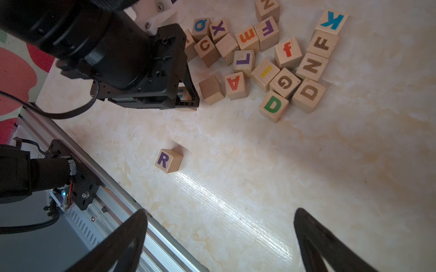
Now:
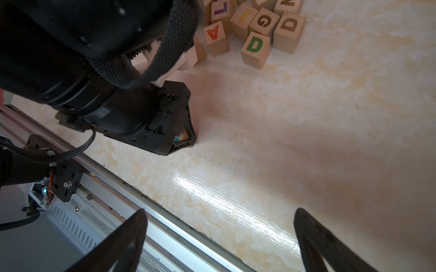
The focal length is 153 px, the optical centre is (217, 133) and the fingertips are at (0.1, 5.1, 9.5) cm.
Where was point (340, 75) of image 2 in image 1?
[353, 146]
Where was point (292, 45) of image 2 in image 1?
[309, 110]
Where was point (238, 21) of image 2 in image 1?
[259, 76]
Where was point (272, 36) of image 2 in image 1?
[291, 100]
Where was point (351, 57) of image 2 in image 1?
[366, 131]
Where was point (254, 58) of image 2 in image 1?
[271, 116]
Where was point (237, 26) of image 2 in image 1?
[257, 80]
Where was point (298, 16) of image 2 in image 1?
[319, 86]
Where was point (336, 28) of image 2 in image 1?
[356, 97]
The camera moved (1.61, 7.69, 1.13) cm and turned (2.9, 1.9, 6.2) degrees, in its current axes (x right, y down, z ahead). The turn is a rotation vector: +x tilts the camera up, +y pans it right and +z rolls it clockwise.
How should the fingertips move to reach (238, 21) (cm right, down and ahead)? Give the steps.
Same point in image 1: (259, 76)
Lens distortion: small
Corrected for the turn = (259, 76) rotated by (-2.9, -1.9, -6.2) degrees = (247, 81)
Shift in y = 81 - 21 = 60 px
Pixels from centre = 81 - 133 = -52 px
Depth = (focal length · move down - pixels from centre · move ahead) / shift = (153 · 7.69 - (-52) · 1.13) / 60 = (1176.57 - (-58.76)) / 60 = 1235.33 / 60 = 20.6 cm
Right of the camera ≈ 2.9 cm
Down from the camera ≈ -14.0 cm
From the fingertips = (right, down, depth) - fingertips = (2.9, -14.0, 20.6) - (0.1, 5.1, 9.5) = (2.8, -19.1, 11.1) cm
Is that point where the fingertips would close? no
